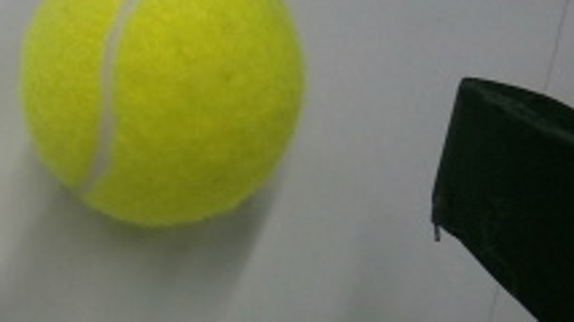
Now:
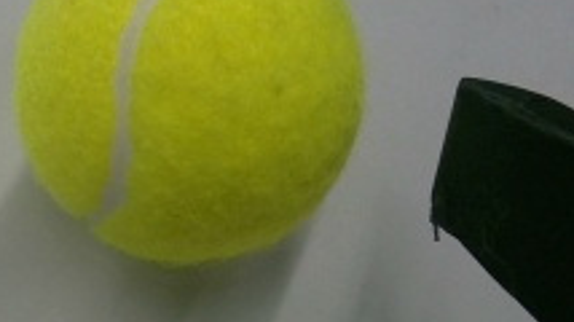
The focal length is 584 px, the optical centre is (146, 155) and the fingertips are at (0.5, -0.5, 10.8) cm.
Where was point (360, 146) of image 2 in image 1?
[303, 126]
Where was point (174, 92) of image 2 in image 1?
[146, 79]
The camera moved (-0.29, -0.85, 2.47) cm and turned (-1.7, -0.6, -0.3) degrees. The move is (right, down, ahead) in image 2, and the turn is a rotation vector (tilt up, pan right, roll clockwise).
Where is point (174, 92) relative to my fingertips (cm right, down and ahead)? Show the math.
Same point in image 1: (146, 79)
Lens distortion: small
Without the rotation = (146, 79) rotated by (1.7, 0.6, 0.3) degrees = (153, 61)
Parallax in y = 61 − 92 = -31 px
Pixels from centre = 61 − 155 = -94 px
Depth = (focal length × move down − pixels from centre × move ahead) ÷ parallax = (584 × (-0.85) − (-94) × 2.47) ÷ (-31) = (-496.4 − (-232.18)) ÷ (-31) = -264.22 ÷ (-31) = 8.5 cm
Right of the camera = (x − centre x) × depth ÷ focal length = (174 − 146) × 8.5 ÷ 584 = 0.4 cm
Down from the camera = (y − centre y) × depth ÷ focal length = (92 − 155) × 8.5 ÷ 584 = -0.9 cm
Offset = (right, down, depth) − fingertips = (0.4, -0.9, 8.5) − (0.5, -0.5, 10.8) = (-0.1, -0.4, -2.3) cm
Between the fingers? maybe
